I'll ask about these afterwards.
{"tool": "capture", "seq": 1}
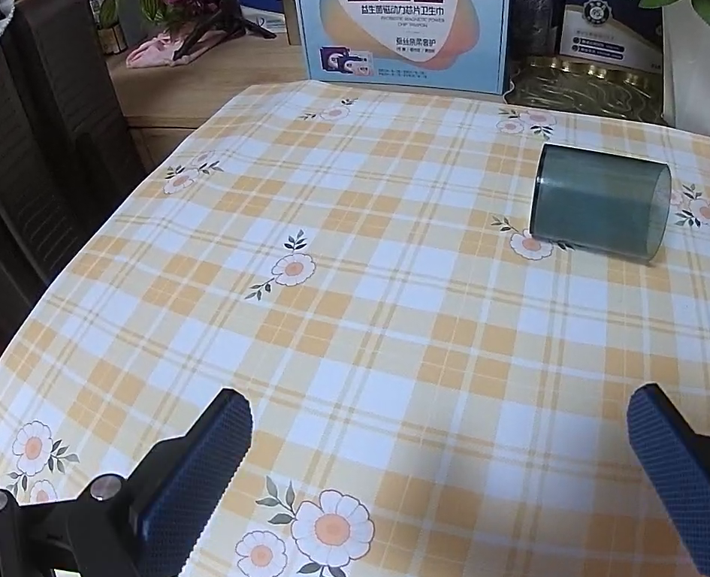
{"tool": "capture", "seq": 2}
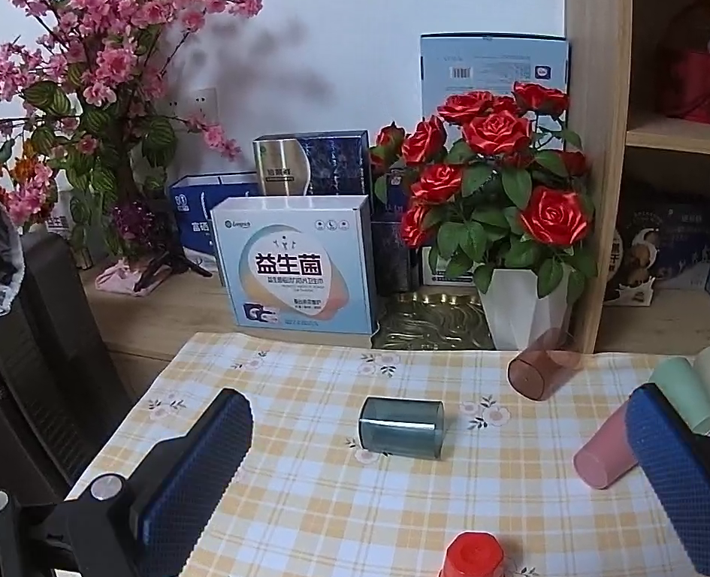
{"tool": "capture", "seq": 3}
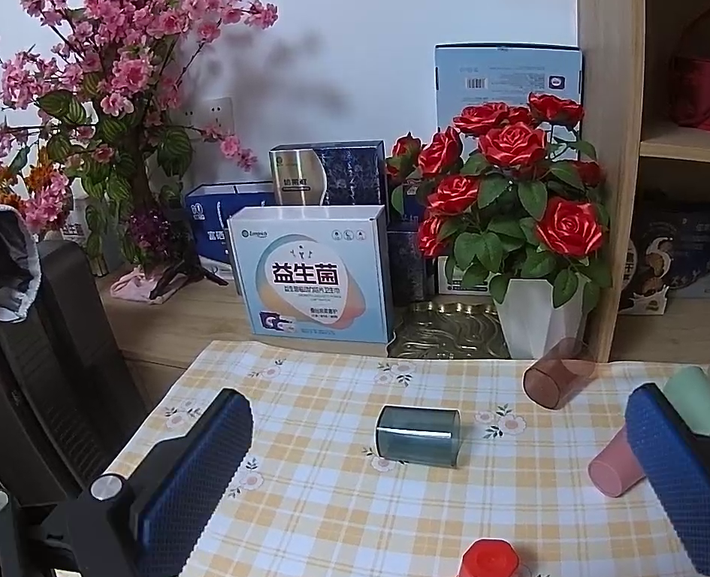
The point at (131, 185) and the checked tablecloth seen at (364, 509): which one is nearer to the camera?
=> the checked tablecloth seen at (364, 509)
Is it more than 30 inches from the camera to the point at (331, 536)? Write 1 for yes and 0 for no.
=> 0
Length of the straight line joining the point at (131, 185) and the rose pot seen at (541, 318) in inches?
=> 37.1 inches
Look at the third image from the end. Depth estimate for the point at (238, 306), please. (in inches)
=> 12.1 inches
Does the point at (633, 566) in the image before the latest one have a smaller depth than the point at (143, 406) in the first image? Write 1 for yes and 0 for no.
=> 0
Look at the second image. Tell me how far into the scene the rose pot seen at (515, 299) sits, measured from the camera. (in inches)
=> 24.6 inches
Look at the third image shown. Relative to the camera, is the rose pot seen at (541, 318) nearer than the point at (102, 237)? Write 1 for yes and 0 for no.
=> 1
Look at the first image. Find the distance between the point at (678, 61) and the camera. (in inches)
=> 13.8 inches
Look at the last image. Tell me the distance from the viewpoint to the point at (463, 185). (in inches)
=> 20.8 inches
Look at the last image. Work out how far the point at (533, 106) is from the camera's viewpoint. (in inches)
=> 21.0 inches
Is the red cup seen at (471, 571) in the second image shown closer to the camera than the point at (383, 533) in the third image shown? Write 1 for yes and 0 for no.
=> 1
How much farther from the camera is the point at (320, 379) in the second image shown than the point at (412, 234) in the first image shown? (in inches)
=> 14.0 inches
